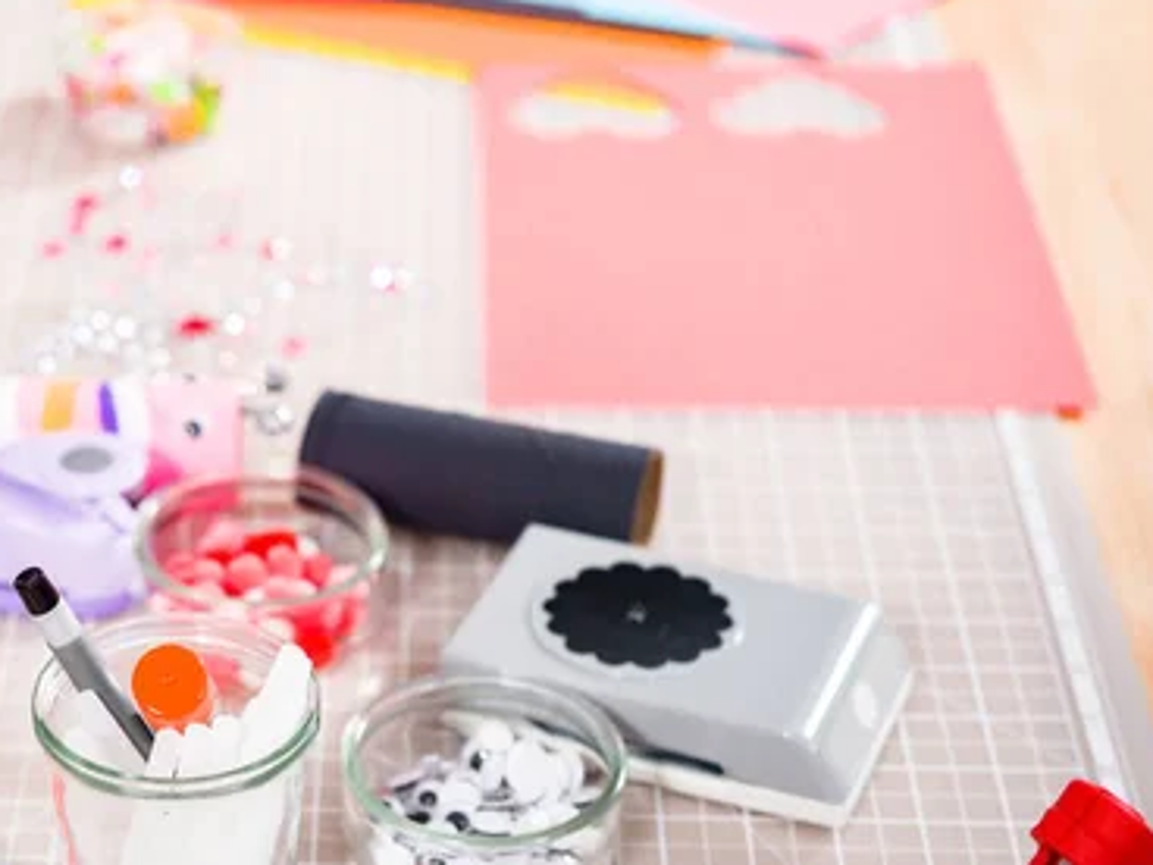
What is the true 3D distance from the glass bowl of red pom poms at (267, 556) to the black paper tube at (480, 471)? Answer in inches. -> Approximately 2.7in.
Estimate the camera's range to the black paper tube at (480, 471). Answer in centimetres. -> 114.3cm or so.
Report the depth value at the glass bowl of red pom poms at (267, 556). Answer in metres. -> That's 1.127m.
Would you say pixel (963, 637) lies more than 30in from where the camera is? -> yes
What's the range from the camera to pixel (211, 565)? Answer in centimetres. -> Estimated at 112.0cm.
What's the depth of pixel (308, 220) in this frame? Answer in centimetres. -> Roughly 133.5cm from the viewpoint.
